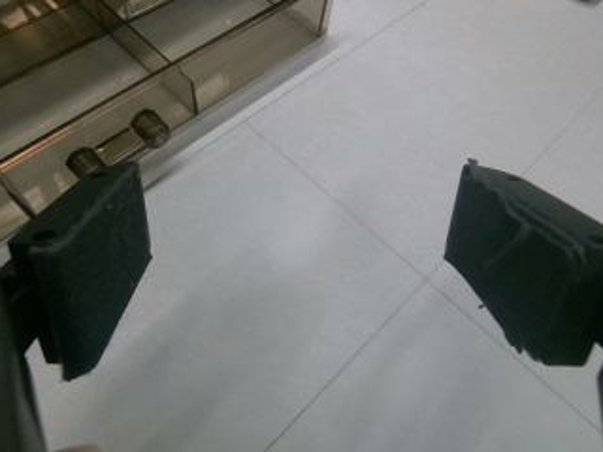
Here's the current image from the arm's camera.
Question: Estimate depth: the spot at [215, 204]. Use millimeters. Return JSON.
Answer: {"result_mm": 145}

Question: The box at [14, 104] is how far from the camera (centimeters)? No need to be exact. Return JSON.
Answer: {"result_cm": 16}

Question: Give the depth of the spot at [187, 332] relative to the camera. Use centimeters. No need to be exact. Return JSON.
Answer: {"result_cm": 12}

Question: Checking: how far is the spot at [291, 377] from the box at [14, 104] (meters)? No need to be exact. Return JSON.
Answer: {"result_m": 0.15}

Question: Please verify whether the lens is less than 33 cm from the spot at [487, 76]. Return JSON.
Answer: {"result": true}

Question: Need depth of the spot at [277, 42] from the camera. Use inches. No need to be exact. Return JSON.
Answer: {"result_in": 7}

